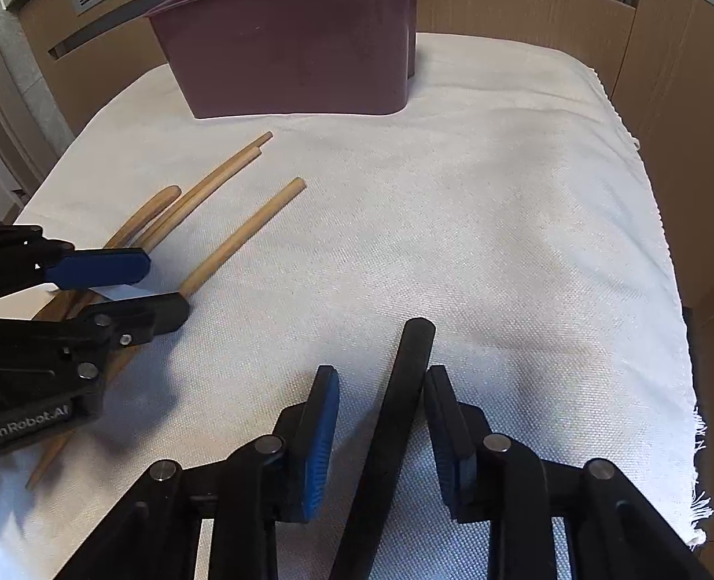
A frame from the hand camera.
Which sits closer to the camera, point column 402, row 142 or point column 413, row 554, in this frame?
Point column 413, row 554 is nearer the lens.
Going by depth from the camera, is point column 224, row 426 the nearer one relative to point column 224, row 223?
yes
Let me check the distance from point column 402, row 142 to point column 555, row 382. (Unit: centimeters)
That's roughly 15.5 cm.
